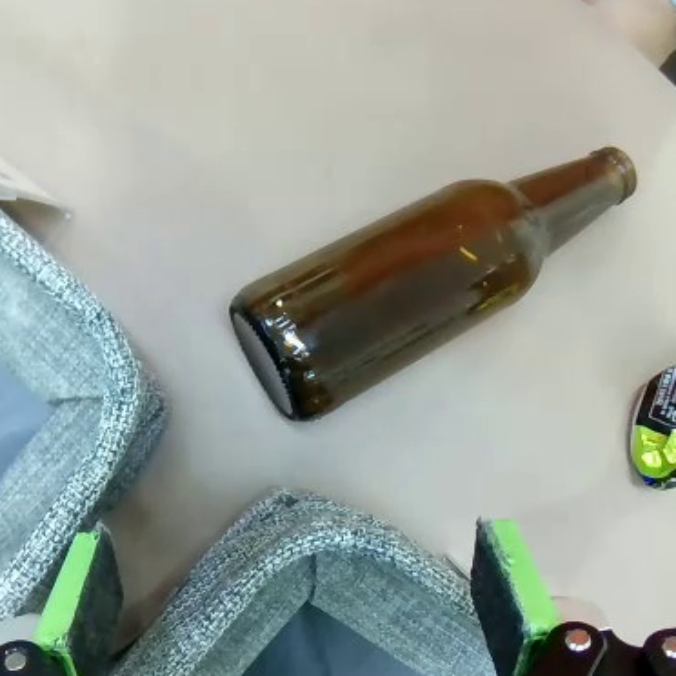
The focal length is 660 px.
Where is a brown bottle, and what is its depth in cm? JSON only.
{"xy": [357, 309], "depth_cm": 22.2}
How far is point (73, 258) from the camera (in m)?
0.26
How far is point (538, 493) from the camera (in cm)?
27.6
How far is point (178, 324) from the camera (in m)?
0.26
